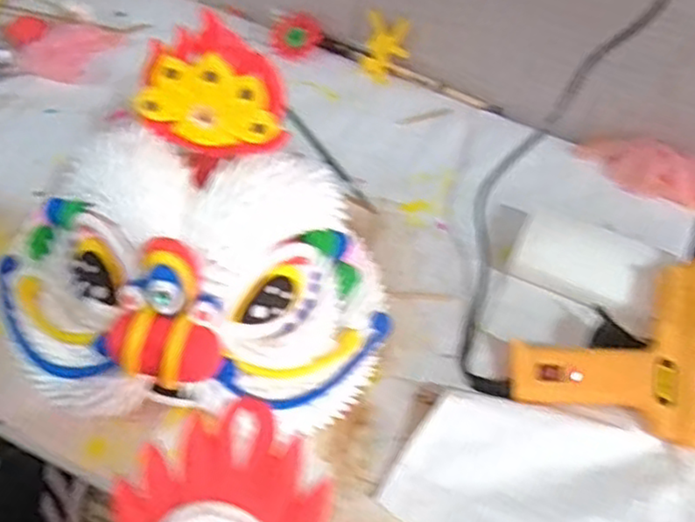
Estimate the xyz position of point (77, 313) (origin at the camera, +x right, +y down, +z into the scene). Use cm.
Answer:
(-15.1, 2.9, 38.7)

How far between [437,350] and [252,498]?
28.7 cm

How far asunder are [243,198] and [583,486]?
0.259 m

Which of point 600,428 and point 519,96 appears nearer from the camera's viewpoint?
point 600,428

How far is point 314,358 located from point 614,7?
0.375 meters

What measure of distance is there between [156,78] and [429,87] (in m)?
0.340

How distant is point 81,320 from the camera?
1.259 ft

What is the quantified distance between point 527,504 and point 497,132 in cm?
33.0

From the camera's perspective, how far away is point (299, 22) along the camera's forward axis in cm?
66.5

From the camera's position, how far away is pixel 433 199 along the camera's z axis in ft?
1.862

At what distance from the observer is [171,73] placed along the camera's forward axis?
1.184ft

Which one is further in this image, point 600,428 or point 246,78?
point 600,428

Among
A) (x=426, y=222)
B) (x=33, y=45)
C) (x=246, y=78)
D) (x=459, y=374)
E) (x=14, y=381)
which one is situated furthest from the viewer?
(x=33, y=45)

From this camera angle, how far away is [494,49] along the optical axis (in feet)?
2.021

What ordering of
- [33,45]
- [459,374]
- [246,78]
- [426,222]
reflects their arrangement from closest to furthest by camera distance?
[246,78] → [459,374] → [426,222] → [33,45]

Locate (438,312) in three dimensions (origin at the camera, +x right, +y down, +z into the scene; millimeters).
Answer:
(64, 36, 501)

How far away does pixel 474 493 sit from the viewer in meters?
0.412

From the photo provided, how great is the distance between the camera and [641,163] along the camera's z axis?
57.4 centimetres

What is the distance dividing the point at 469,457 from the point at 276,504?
0.784ft

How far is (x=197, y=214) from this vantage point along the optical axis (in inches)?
14.20

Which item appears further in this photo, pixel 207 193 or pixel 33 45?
pixel 33 45

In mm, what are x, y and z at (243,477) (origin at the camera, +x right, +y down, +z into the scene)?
(-31, 64, 206)

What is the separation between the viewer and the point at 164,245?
0.346 m
